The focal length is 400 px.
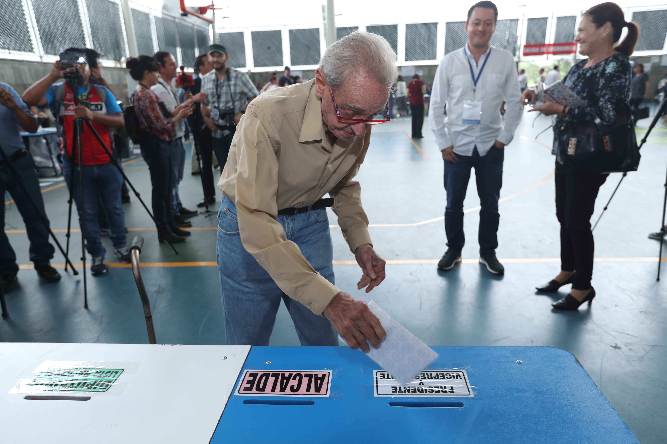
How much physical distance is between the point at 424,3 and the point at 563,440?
882 inches

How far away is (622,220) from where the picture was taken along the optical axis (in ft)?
14.2

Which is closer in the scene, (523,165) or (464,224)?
(464,224)

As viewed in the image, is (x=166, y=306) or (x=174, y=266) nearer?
(x=166, y=306)

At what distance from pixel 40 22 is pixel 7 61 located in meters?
1.79

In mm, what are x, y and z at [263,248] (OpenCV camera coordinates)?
(-195, 75, 1119)

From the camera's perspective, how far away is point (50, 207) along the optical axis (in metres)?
5.45

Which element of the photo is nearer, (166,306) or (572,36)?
(166,306)

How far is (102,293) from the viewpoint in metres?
3.18

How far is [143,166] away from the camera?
8.20 m

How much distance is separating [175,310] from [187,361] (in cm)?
201

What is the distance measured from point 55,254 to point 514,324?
4.25 metres

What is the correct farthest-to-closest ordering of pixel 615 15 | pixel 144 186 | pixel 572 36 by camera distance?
pixel 572 36 > pixel 144 186 > pixel 615 15

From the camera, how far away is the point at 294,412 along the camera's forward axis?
88 cm

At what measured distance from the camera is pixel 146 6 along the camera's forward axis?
1455 cm

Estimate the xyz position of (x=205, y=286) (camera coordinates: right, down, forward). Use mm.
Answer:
(-1041, 527, 3248)

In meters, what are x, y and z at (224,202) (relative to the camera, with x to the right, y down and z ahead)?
(-0.40, -0.07, 1.46)

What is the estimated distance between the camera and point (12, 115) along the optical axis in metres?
3.21

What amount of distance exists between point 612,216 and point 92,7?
13.8 m

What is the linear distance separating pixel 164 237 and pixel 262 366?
316cm

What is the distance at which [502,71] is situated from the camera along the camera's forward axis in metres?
3.08

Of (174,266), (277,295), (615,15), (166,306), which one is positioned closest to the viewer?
(277,295)

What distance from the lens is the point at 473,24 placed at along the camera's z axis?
2.98m
